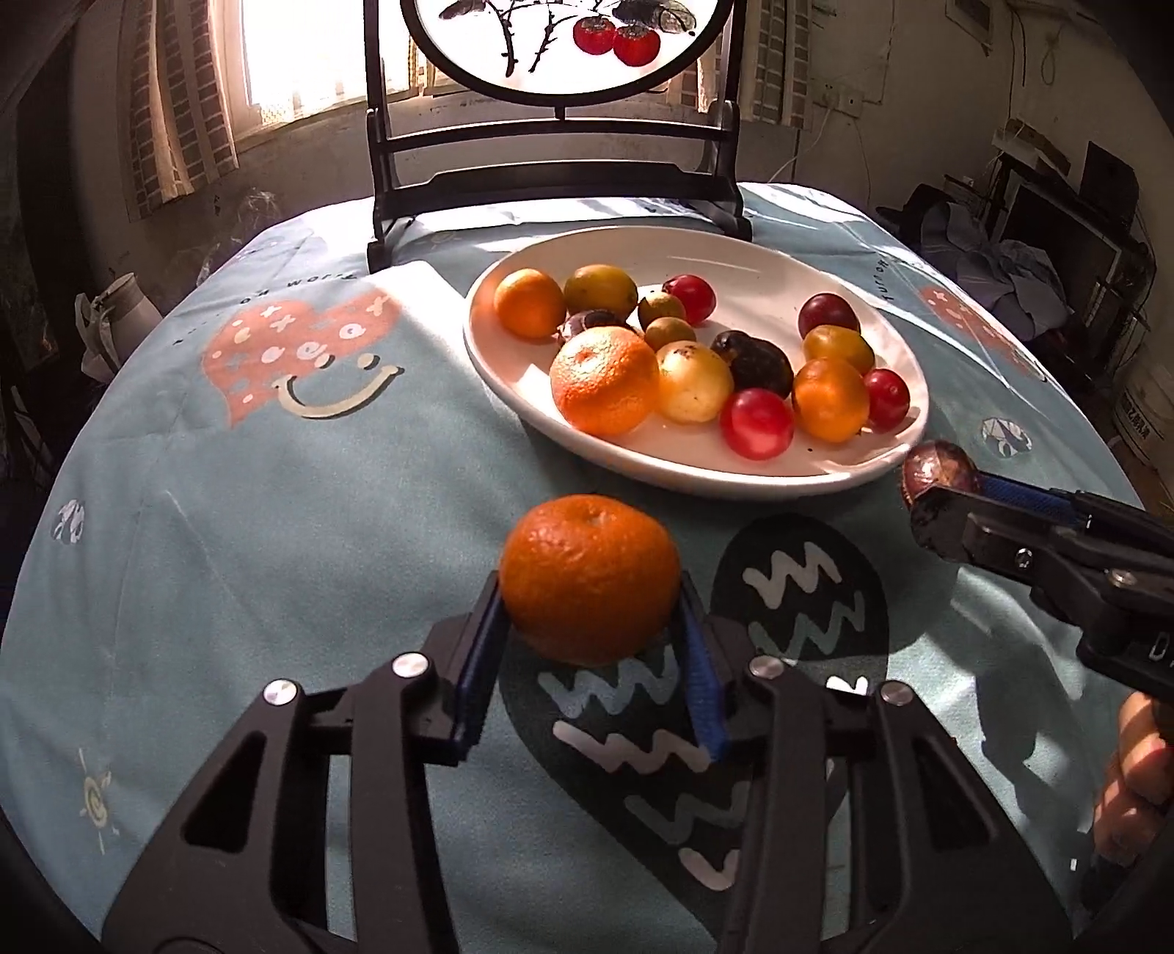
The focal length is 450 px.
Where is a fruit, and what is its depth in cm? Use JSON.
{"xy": [588, 574], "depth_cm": 9.6}
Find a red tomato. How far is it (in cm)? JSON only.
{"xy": [756, 419], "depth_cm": 16.9}
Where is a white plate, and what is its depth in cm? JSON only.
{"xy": [760, 286], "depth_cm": 29.8}
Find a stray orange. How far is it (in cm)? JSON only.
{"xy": [527, 299], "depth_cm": 22.0}
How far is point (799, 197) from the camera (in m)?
0.525
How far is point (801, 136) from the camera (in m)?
0.822
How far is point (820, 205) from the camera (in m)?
0.506
